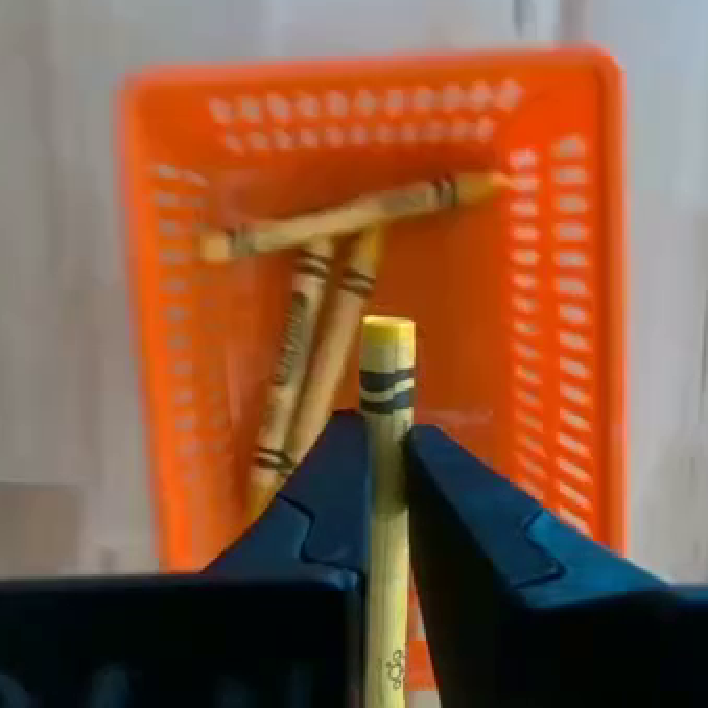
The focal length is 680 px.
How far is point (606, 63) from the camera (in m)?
0.147
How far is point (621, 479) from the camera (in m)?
0.169
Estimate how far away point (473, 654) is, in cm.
7.0
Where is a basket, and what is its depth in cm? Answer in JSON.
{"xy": [257, 140], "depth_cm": 17.9}
